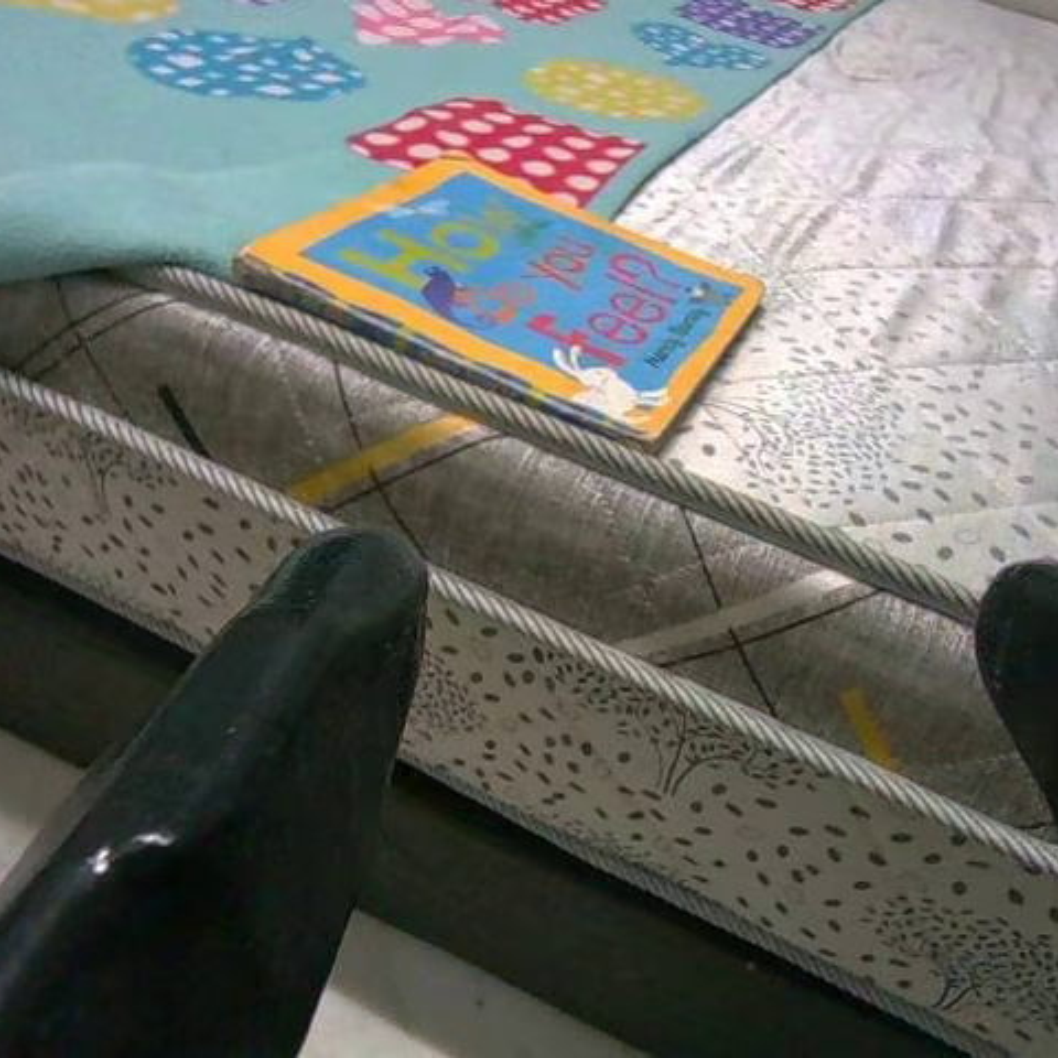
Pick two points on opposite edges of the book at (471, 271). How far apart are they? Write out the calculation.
Physical size ≈ 18.5 cm
Edges: (327, 212), (708, 370)
Size in the image = √((708 − 327)² + (370 − 212)²) = 412 px
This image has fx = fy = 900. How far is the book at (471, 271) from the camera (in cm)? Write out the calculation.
Distance from the camera = focal length × physical size ÷ size in the image = 900 × 18.5 ÷ 412 = 40.4 cm
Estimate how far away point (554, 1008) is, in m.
0.569
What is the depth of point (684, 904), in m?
0.433
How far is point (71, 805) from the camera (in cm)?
5.9
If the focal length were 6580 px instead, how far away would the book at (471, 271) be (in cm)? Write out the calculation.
Distance from the camera = focal length × physical size ÷ size in the image = 6580 × 18.5 ÷ 412 = 295.5 cm
